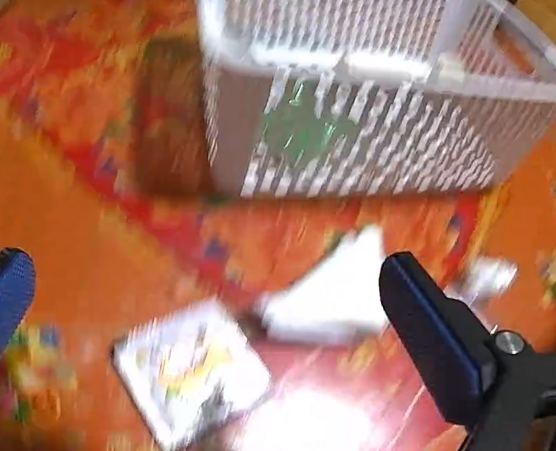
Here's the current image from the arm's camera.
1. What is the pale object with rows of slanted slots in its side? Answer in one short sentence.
It is a plastic basket.
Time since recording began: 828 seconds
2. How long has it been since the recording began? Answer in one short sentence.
It has been 828 seconds since the recording began.
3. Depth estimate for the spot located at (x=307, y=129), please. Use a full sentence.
The spot located at (x=307, y=129) has a depth from the camera of 0.22 m.
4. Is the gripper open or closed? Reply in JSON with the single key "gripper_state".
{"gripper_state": "open"}
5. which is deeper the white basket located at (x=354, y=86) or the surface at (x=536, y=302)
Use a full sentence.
Between the surface at (x=536, y=302) and the white basket located at (x=354, y=86), the one that lies farther from the camera is the surface at (x=536, y=302).
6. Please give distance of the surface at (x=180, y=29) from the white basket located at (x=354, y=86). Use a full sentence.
The real-world distance between the surface at (x=180, y=29) and the white basket located at (x=354, y=86) is approximately 0.29 m.
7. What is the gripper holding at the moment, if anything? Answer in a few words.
Nothing, it's empty.
